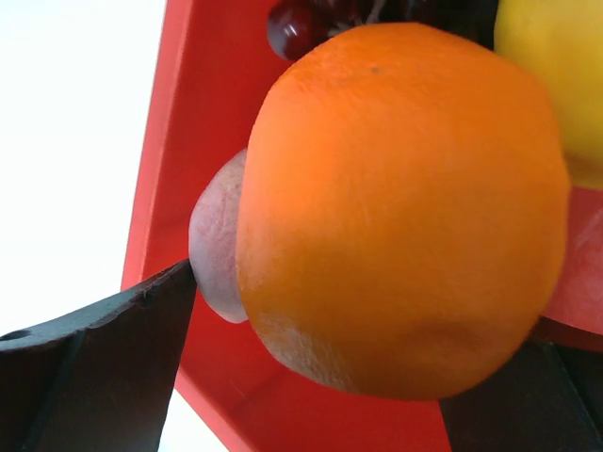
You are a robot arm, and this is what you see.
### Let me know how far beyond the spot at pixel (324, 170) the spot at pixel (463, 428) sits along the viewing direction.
3.0 cm

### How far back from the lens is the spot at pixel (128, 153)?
28.2 cm

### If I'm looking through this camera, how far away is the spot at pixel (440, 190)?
6.5 cm

